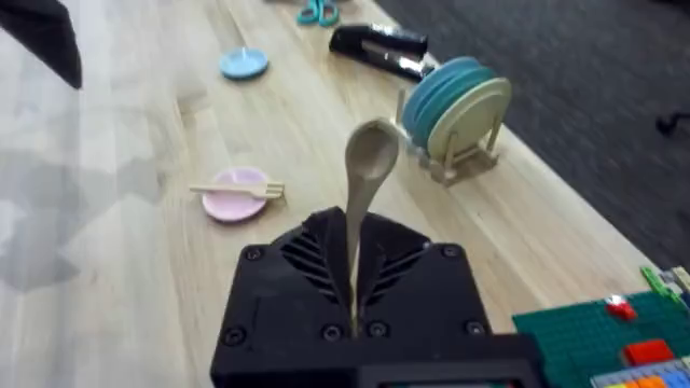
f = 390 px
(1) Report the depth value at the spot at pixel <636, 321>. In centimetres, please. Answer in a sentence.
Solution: Measured from the camera, the spot at pixel <636, 321> is 35.7 cm away.
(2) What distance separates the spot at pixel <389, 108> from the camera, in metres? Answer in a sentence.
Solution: Measured from the camera, the spot at pixel <389, 108> is 0.571 m away.
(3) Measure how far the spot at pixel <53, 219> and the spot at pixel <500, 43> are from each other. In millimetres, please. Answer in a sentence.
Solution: Measured point to point, the spot at pixel <53, 219> and the spot at pixel <500, 43> are 2374 mm apart.
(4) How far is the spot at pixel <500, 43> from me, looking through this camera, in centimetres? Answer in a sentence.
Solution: The camera is separated from the spot at pixel <500, 43> by 229.3 cm.
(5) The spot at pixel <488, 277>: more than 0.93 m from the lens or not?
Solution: No
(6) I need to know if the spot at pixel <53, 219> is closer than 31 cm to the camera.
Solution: No
